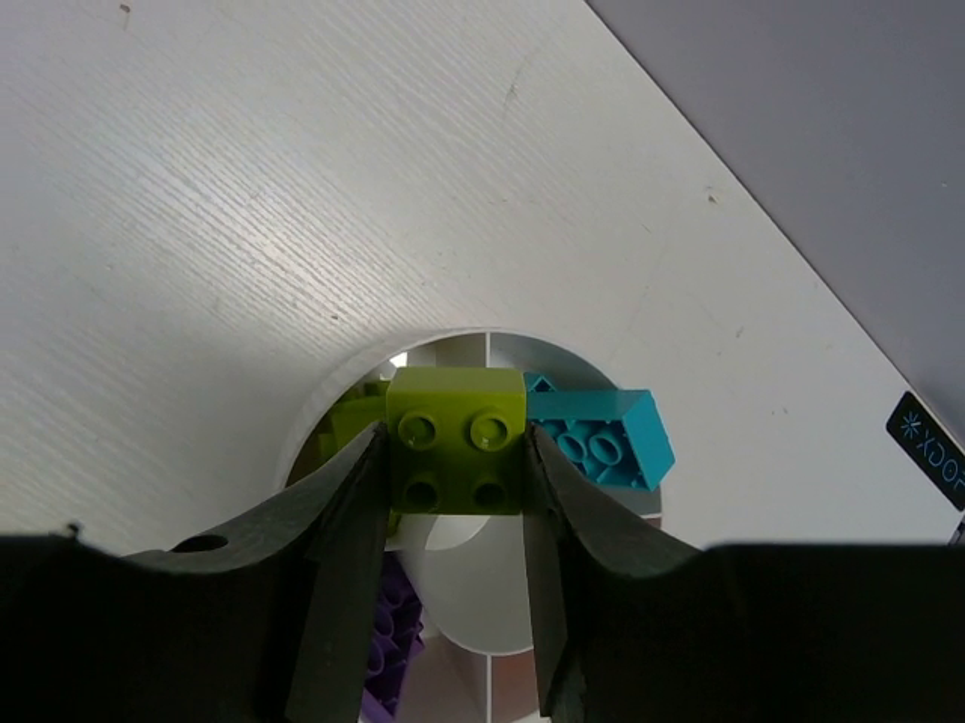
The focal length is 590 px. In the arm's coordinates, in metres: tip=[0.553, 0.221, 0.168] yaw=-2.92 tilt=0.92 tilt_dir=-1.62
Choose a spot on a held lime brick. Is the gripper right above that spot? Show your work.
Held lime brick: pixel (456, 440)
Spot straight below the gripper: (458, 435)
Gap right in the image ≈ -0.005 m
Gap up in the image ≈ 0.001 m
Image right, in the arm's axes = (cos(yaw), sin(yaw)) = (cos(-2.92), sin(-2.92)) = (-0.976, -0.220)
Image up, in the arm's axes = (-sin(yaw), cos(yaw)) = (0.220, -0.976)
Move = gap right · image right + gap up · image up = -0.005 · (-0.976, -0.220) + 0.001 · (0.220, -0.976) = (0.005, 0.000) m
Target = tip + move = (0.553, 0.221) + (0.005, 0.000) = (0.558, 0.221) m
Length of the move = √(0.005² + 0.000²) = 0.005 m
Lined up (within 0.02 m)? 0.005 < 0.02, so yes
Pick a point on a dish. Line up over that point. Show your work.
Dish: pixel (424, 344)
Spot straight below the gripper: (458, 435)
Gap right in the image ≈ 0.004 m
Gap up in the image ≈ 0.025 m
Image right, in the arm's axes = (cos(yaw), sin(yaw)) = (cos(-2.92), sin(-2.92)) = (-0.976, -0.220)
Image up, in the arm's axes = (-sin(yaw), cos(yaw)) = (0.220, -0.976)
Move = gap right · image right + gap up · image up = 0.004 · (-0.976, -0.220) + 0.025 · (0.220, -0.976) = (0.002, -0.025) m
Target = tip + move = (0.553, 0.221) + (0.002, -0.025) = (0.555, 0.196) m
Length of the move = √(0.002² + (-0.025)²) = 0.025 m
Lined up before moving (within 0.02 m)? 0.025 ≥ 0.02, so no
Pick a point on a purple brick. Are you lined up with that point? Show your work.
Purple brick: pixel (395, 655)
Spot straight below the gripper: (458, 435)
Gap right in the image ≈ -0.005 m
Gap up in the image ≈ -0.082 m
Image right, in the arm's axes = (cos(yaw), sin(yaw)) = (cos(-2.92), sin(-2.92)) = (-0.976, -0.220)
Image up, in the arm's axes = (-sin(yaw), cos(yaw)) = (0.220, -0.976)
Move = gap right · image right + gap up · image up = -0.005 · (-0.976, -0.220) + (-0.082) · (0.220, -0.976) = (-0.013, 0.081) m
Target = tip + move = (0.553, 0.221) + (-0.013, 0.081) = (0.540, 0.302) m
Length of the move = √((-0.013)² + 0.081²) = 0.082 m
Lined up (within 0.02 m)? 0.082 ≥ 0.02, so no
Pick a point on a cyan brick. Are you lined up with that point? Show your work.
Cyan brick: pixel (603, 437)
Spot straight below the gripper: (458, 435)
Gap right in the image ≈ 0.067 m
Gap up in the image ≈ -0.007 m
Image right, in the arm's axes = (cos(yaw), sin(yaw)) = (cos(-2.92), sin(-2.92)) = (-0.976, -0.220)
Image up, in the arm's axes = (-sin(yaw), cos(yaw)) = (0.220, -0.976)
Move = gap right · image right + gap up · image up = 0.067 · (-0.976, -0.220) + (-0.007) · (0.220, -0.976) = (-0.067, -0.008) m
Target = tip + move = (0.553, 0.221) + (-0.067, -0.008) = (0.486, 0.213) m
Length of the move = √((-0.067)² + (-0.008)²) = 0.067 m
Lined up (within 0.02 m)? 0.067 ≥ 0.02, so no
